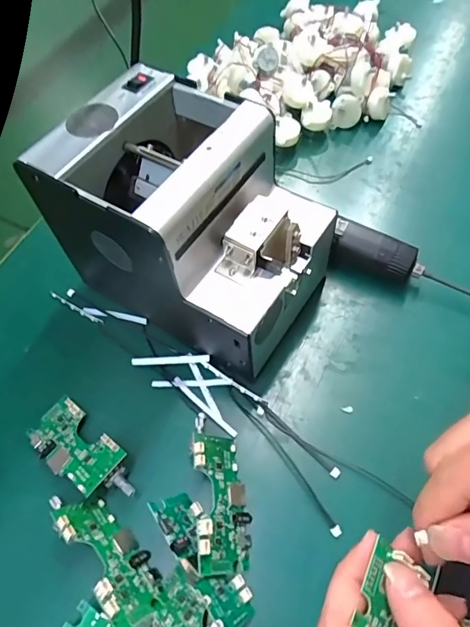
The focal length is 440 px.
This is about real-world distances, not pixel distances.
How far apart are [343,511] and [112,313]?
0.240 m

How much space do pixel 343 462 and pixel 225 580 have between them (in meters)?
0.110

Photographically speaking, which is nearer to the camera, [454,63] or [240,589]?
[240,589]

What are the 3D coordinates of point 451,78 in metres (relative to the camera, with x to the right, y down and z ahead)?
(0.259, -0.280, 0.531)

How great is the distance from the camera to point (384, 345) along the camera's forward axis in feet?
1.183

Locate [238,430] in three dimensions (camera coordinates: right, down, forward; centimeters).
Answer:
(0.3, 8.7, 33.2)

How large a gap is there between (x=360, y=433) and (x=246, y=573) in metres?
0.122

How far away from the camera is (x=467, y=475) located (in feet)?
0.632

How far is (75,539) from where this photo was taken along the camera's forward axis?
278 millimetres

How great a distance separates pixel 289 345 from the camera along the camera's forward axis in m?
0.369

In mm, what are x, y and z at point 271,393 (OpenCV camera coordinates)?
(29, 62, 345)

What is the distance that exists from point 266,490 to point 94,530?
0.117 metres

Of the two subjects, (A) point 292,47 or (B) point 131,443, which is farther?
(A) point 292,47

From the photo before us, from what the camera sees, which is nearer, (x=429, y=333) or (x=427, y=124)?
(x=429, y=333)

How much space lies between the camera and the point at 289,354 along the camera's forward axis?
36.3 centimetres

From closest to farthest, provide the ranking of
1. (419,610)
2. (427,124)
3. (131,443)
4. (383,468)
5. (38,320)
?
1. (419,610)
2. (383,468)
3. (131,443)
4. (38,320)
5. (427,124)

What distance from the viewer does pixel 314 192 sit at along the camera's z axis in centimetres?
44.9

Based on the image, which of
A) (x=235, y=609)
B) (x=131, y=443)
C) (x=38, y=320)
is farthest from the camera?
(x=38, y=320)

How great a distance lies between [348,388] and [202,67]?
417 mm

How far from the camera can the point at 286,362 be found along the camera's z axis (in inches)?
14.20

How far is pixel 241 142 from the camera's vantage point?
0.933ft

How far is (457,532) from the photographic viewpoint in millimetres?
192

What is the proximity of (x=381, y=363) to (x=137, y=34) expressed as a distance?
30.7cm
